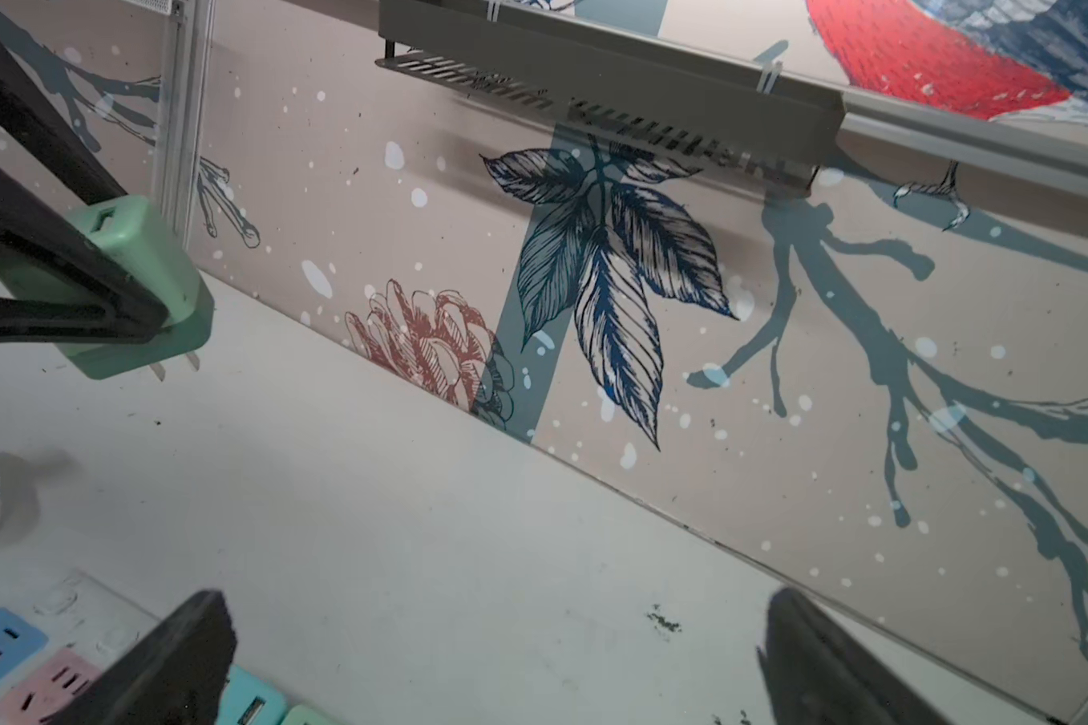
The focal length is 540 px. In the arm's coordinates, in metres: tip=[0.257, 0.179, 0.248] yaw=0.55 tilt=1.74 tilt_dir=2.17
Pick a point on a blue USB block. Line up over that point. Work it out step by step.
Blue USB block: at (251, 710)
Going straight down, the gripper lands: below the image
Gap right in the image ≈ -0.057 m
Gap up in the image ≈ 0.098 m
Image right, in the arm's axes = (cos(yaw), sin(yaw)) = (cos(0.55), sin(0.55)) = (0.853, 0.523)
Image up, in the arm's axes = (-sin(yaw), cos(yaw)) = (-0.523, 0.853)
Move = gap right × image right + gap up × image up = -0.057 × (0.853, 0.523) + 0.098 × (-0.523, 0.853) = (-0.100, 0.054) m
New position = tip + move = (0.257, 0.179) + (-0.100, 0.054) = (0.157, 0.233) m
Length of the move = √((-0.100)² + 0.054²) = 0.114 m
Lined up before the move (within 0.02 m)? 0.114 ≥ 0.02, so no
